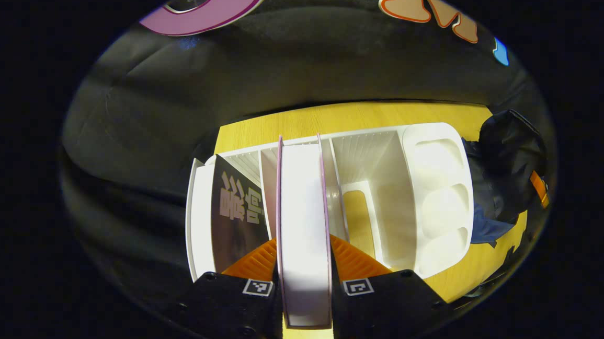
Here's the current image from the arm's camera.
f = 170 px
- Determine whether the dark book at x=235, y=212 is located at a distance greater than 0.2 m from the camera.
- no
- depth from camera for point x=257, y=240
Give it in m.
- 0.165 m.
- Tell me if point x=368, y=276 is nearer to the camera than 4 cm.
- no
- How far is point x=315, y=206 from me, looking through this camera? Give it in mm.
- I'd say 123 mm.
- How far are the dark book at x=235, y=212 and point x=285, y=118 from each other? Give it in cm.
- About 35.7 cm apart.
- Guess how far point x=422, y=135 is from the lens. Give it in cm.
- The depth is 15.7 cm.
